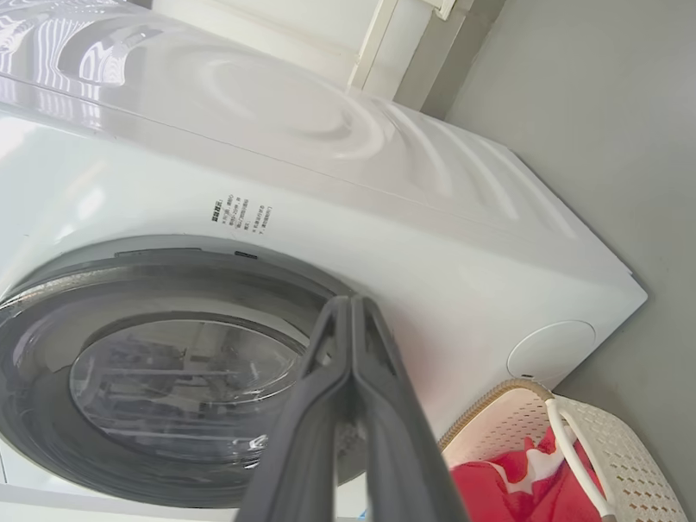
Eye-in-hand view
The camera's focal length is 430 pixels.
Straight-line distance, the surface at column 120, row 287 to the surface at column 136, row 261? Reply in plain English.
Straight-line distance, the surface at column 120, row 287 to the surface at column 136, row 261: 32 mm.
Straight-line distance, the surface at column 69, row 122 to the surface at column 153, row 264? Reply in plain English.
Straight-line distance, the surface at column 69, row 122 to the surface at column 153, row 264: 128 mm.
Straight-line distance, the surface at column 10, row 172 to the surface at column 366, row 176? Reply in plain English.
Straight-line distance, the surface at column 10, row 172 to the surface at column 366, row 176: 311 mm.
